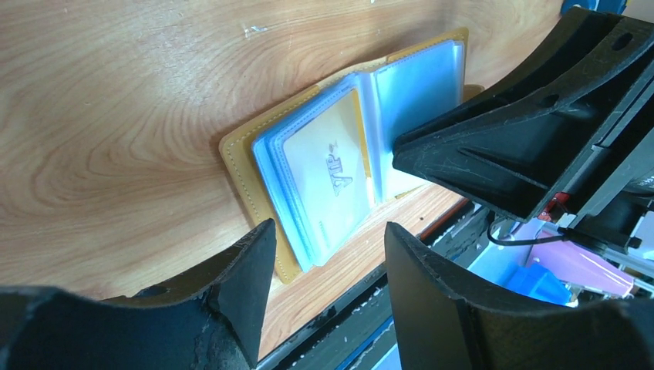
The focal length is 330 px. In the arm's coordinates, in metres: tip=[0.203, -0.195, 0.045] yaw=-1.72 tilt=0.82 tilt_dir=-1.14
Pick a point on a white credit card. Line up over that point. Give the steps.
White credit card: at (323, 153)
Where the gripper would land: (294, 204)
Offset right in the picture ~ 0.019 m
Offset up in the picture ~ 0.022 m
Picture right, in the arm's axes = (cos(yaw), sin(yaw)) = (cos(-1.72), sin(-1.72)) = (-0.149, -0.989)
Picture up, in the arm's axes = (-sin(yaw), cos(yaw)) = (0.989, -0.149)
Move = offset right * picture right + offset up * picture up = 0.019 * (-0.149, -0.989) + 0.022 * (0.989, -0.149) = (0.019, -0.022) m
Target = tip + move = (0.203, -0.195) + (0.019, -0.022) = (0.222, -0.217) m
Length of the move = sqrt(0.019**2 + (-0.022)**2) = 0.029 m
Already lined up (within 0.02 m)? 0.029 >= 0.02, so no
